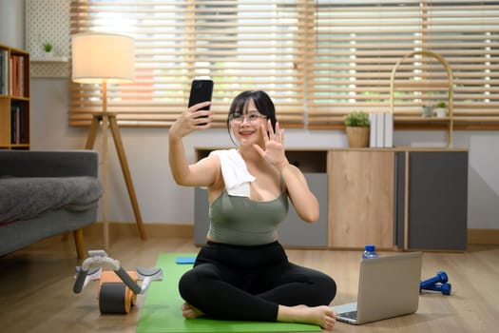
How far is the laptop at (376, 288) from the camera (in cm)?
264.8
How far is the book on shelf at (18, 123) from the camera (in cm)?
452.7
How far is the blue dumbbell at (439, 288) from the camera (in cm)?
315.3
